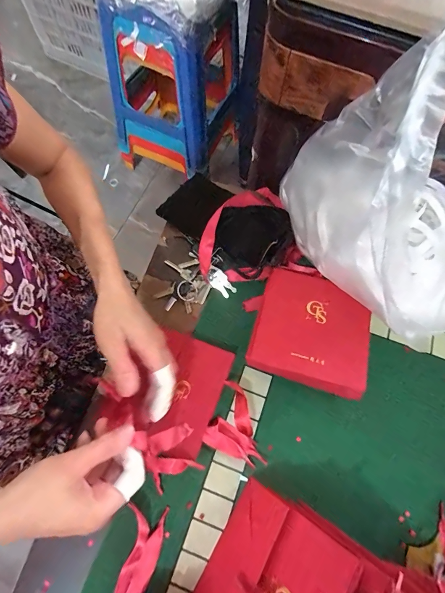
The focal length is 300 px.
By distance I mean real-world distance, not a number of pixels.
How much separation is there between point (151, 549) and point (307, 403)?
244mm

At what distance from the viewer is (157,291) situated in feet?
1.512

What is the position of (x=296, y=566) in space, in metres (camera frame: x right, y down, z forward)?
(0.069, 0.253, 0.284)

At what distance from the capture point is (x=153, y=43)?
0.731 m

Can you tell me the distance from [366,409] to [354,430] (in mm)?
31

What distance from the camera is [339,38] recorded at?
312 millimetres

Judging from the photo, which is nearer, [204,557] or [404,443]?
[204,557]

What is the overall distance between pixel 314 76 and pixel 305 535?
493 millimetres

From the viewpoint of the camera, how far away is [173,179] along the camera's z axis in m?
1.130

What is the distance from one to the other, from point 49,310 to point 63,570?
28.1 cm

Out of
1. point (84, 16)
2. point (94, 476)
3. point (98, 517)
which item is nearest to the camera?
point (98, 517)

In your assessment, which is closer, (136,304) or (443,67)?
(443,67)

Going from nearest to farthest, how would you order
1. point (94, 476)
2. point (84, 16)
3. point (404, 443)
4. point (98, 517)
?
point (98, 517), point (94, 476), point (404, 443), point (84, 16)

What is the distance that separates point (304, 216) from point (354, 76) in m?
0.155

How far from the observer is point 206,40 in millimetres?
724

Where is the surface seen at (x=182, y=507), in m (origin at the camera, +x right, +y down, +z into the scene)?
(-0.047, 0.247, 0.356)

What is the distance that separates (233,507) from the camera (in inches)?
13.88

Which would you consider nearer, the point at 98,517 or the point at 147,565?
the point at 98,517

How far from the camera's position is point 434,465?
0.382 m

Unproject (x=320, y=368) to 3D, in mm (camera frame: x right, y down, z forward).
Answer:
(121, 89, 373)

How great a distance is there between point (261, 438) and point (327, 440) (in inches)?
3.30

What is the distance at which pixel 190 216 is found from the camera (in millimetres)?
478

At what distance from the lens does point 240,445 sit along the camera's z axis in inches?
14.81
